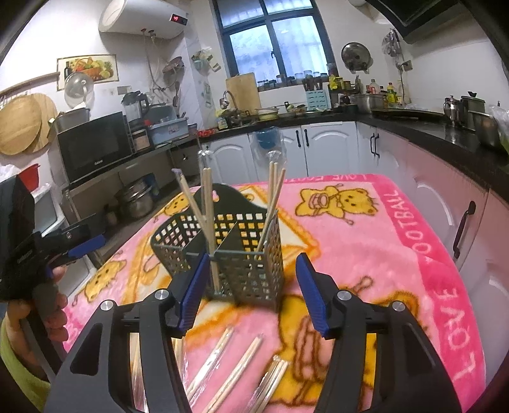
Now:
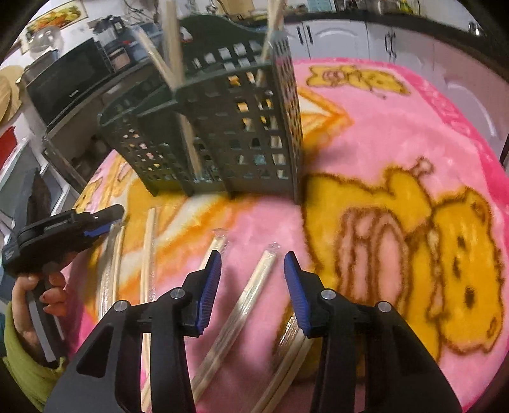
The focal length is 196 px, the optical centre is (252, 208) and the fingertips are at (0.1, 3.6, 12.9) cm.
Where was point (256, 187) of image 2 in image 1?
[252, 302]
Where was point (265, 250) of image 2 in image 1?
[256, 337]
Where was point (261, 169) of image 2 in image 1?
[256, 293]
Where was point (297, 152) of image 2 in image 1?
[278, 283]
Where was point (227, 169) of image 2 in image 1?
[236, 291]
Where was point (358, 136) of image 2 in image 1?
[323, 265]
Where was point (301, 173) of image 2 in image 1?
[280, 294]
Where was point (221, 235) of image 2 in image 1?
[230, 327]
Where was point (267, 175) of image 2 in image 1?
[259, 296]
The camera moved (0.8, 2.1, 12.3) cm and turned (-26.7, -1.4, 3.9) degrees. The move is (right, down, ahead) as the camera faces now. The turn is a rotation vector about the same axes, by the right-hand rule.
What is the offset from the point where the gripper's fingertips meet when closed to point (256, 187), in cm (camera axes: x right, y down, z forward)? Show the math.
Same point in image 1: (252, 302)
Lens distortion: too large to triangulate
Depth by eye ≈ 16.3 cm
Right of the camera = (x − centre x) × depth ÷ focal length = (256 − 252) × 16.3 ÷ 196 = 0.3 cm
Down from the camera = (y − centre y) × depth ÷ focal length = (187 − 208) × 16.3 ÷ 196 = -1.7 cm
Offset = (right, down, depth) − fingertips = (0.3, -1.7, 16.3) − (0.1, 3.6, 12.9) = (0.2, -5.3, 3.4) cm
Would the fingertips close on that exact spot? no
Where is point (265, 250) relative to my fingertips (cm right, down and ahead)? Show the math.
Same point in image 1: (256, 337)
Lens distortion: too large to triangulate
Depth by eye ≈ 13.5 cm
Right of the camera = (x − centre x) × depth ÷ focal length = (265 − 252) × 13.5 ÷ 196 = 0.9 cm
Down from the camera = (y − centre y) × depth ÷ focal length = (250 − 208) × 13.5 ÷ 196 = 2.9 cm
Offset = (right, down, depth) − fingertips = (0.9, 2.9, 13.5) − (0.1, 3.6, 12.9) = (0.8, -0.7, 0.6) cm
Would the fingertips close on that exact spot? maybe
